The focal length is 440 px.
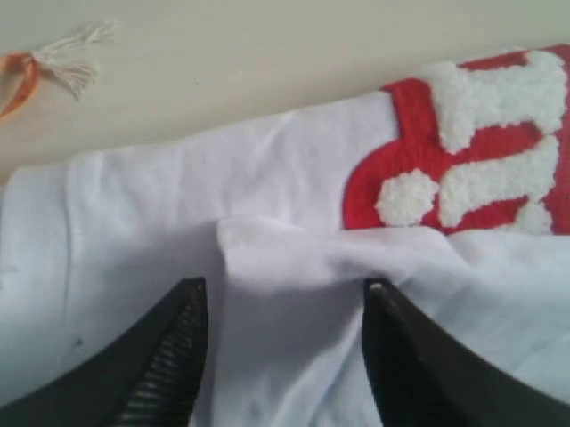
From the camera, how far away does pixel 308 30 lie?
165 millimetres

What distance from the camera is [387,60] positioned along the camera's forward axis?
169 mm

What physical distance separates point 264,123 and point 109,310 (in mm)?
71

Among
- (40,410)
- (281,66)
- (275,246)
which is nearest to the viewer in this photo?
(40,410)

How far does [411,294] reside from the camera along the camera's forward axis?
0.423 feet

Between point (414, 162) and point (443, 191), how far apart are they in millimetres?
14

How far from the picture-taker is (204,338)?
0.373 feet

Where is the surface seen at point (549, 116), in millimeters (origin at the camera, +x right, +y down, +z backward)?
(84, -24, -139)

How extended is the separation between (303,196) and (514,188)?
0.071m

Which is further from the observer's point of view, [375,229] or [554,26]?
[554,26]

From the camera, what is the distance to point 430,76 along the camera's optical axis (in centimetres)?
13.7

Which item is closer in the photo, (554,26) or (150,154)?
(150,154)

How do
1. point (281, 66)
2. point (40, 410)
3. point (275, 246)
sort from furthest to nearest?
1. point (281, 66)
2. point (275, 246)
3. point (40, 410)

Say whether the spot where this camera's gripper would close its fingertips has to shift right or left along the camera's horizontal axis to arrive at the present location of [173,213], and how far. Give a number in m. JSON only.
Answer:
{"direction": "left", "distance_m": 0.034}

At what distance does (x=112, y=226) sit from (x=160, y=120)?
0.149 feet

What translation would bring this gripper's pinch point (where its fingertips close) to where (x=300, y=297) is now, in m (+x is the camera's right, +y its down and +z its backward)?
(0.003, -0.002, -0.005)

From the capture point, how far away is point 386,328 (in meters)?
0.098

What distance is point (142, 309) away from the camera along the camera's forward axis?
128mm

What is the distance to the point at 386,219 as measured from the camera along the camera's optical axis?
137mm

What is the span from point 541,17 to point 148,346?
0.192m

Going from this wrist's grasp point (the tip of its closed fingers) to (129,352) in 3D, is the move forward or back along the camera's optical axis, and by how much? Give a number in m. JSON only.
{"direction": "back", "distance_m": 0.040}

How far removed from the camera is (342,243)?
0.126 meters

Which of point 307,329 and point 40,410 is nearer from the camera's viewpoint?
point 40,410

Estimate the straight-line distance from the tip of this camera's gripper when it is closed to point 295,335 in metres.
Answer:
0.014

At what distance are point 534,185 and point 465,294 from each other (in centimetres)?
4.7

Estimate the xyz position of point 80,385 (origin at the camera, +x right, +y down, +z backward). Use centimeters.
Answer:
(-3.2, 3.0, -6.9)

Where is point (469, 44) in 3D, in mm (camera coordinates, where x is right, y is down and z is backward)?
(74, -59, -175)
